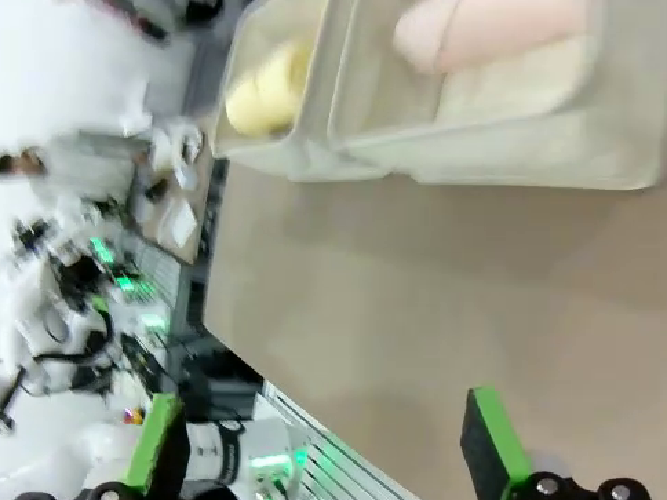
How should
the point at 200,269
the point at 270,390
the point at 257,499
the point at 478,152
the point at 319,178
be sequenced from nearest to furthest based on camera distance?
the point at 478,152 → the point at 319,178 → the point at 257,499 → the point at 270,390 → the point at 200,269

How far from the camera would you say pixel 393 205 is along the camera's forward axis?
562mm

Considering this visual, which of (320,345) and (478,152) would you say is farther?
(320,345)

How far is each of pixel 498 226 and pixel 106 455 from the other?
0.683 metres

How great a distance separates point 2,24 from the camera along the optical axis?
3.489m

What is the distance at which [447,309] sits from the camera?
0.469m

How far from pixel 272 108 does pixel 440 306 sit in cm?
31.5

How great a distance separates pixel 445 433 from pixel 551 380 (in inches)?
5.03

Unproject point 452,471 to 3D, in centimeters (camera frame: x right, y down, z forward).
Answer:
(11.1, 20.5, 42.5)

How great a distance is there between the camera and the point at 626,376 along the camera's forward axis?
30.6cm

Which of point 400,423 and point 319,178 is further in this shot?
point 319,178

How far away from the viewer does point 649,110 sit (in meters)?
0.300

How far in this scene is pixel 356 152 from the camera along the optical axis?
17.68 inches

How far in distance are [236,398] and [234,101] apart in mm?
1895

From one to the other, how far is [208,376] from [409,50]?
2.112 metres

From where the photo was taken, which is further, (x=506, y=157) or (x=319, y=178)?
(x=319, y=178)

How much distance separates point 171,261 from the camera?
2000 mm

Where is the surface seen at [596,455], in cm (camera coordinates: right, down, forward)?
(19.4, 14.8, 31.2)

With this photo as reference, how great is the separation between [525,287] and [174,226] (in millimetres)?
1869

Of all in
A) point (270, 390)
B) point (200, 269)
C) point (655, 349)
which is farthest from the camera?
point (200, 269)

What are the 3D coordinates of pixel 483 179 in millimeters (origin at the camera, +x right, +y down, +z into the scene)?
(136, -65, 442)

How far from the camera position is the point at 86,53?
3998 mm

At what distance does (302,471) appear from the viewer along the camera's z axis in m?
0.892
